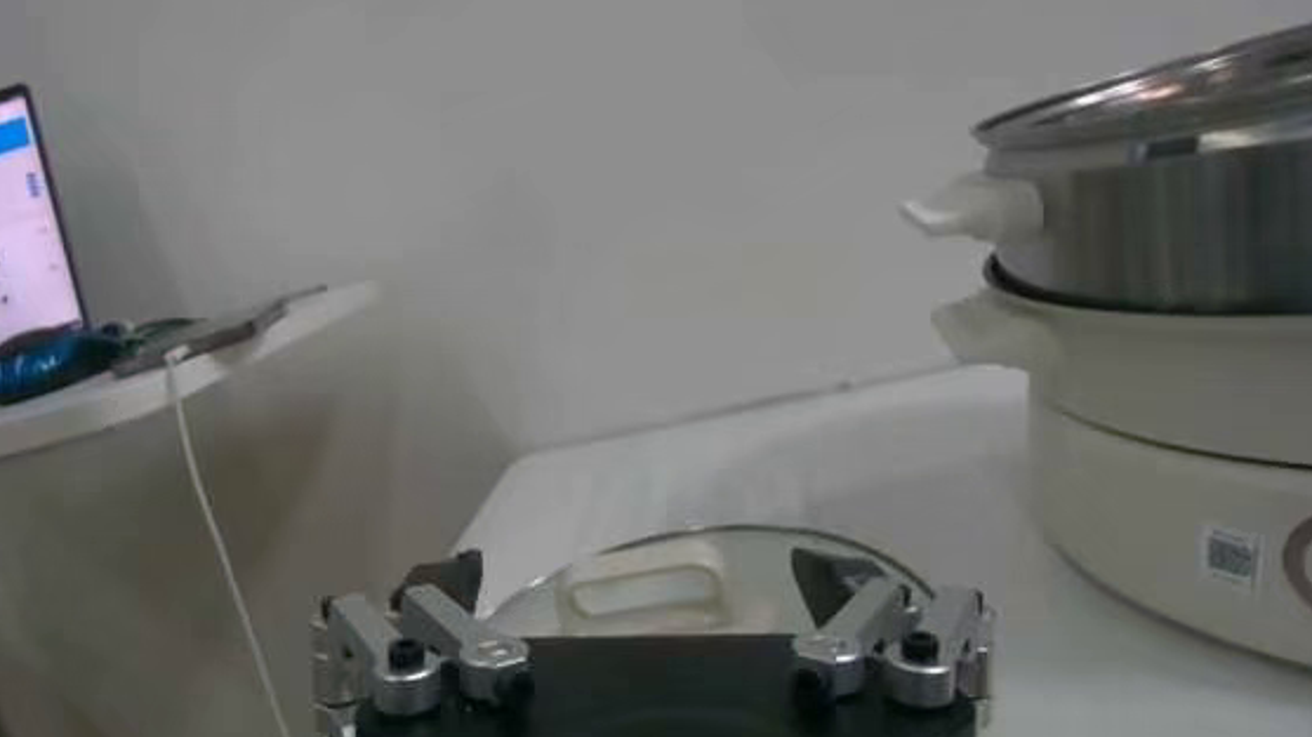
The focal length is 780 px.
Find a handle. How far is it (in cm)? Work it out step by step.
Location: (985, 208)
Edges: (913, 200), (1042, 214)
Apparent size = sqrt((1042 - 913)^2 + (214 - 200)^2) = 130 px
Actual size ≈ 5.9 cm
Distance from the camera = focal length * actual size / apparent size = 780 * 5.9 / 130 = 35.4 cm
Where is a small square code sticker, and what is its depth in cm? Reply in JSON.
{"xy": [1228, 547], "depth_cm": 28.6}
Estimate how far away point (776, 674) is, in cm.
15.8
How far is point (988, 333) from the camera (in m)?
0.351
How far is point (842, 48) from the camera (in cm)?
62.6
